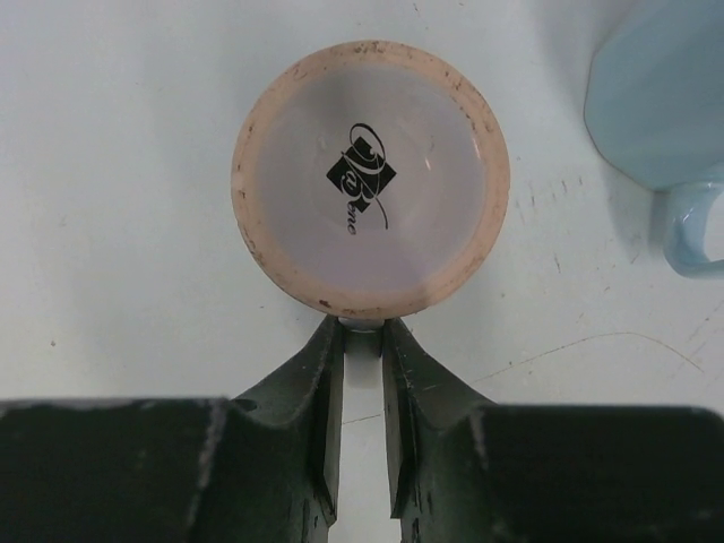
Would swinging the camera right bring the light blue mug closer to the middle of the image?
Yes.
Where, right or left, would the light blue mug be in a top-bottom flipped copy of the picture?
Right.
